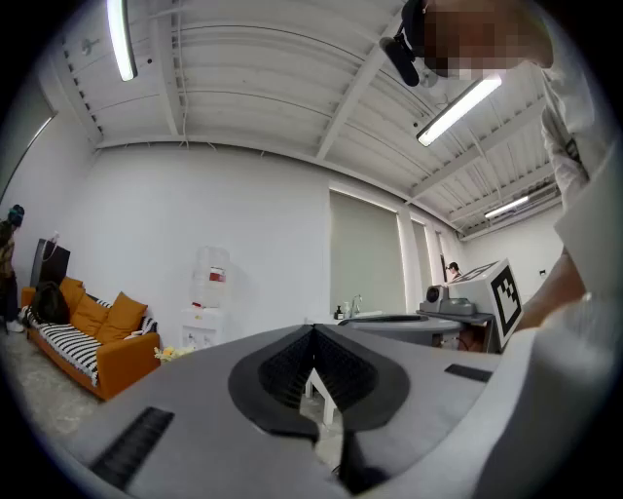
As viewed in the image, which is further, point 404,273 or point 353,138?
point 404,273

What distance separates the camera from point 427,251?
107.68 inches

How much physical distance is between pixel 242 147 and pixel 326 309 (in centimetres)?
235.7

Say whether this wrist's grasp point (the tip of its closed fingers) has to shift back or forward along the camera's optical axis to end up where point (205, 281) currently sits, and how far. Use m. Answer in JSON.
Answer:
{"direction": "forward", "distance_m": 0.832}

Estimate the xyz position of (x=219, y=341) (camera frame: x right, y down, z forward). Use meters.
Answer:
(-0.668, 0.662, 0.852)

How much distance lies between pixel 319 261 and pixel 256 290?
722mm

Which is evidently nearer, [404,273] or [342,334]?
[342,334]

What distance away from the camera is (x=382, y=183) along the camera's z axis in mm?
2171

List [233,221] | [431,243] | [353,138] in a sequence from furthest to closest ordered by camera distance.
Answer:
1. [431,243]
2. [353,138]
3. [233,221]

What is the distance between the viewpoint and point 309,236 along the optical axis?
1.65 m

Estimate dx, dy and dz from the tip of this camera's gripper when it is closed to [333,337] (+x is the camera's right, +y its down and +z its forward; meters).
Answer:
(0.005, 0.003, -0.025)

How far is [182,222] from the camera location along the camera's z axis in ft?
3.98

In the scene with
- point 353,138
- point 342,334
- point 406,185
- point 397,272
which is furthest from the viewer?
point 406,185

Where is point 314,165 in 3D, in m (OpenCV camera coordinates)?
(0.033, -1.265, 2.033)

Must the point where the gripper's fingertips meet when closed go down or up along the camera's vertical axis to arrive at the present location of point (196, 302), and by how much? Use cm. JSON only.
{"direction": "down", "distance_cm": 34.3}

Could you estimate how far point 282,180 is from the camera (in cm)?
175.9

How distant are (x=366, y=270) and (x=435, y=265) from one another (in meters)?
2.08

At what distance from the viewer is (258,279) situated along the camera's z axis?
1.34 meters

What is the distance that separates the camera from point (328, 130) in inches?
57.85

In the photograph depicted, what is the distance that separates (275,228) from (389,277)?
1.77 m

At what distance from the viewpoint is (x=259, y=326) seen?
1.22 meters

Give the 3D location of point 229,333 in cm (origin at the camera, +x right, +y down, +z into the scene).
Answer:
(-74.3, 75.3, 110.7)

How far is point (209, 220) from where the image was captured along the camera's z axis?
1.32 m

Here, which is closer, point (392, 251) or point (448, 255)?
point (392, 251)

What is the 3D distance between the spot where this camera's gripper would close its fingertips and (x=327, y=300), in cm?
148.7

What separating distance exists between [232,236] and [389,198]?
2.58 m

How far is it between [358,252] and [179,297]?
6.886ft
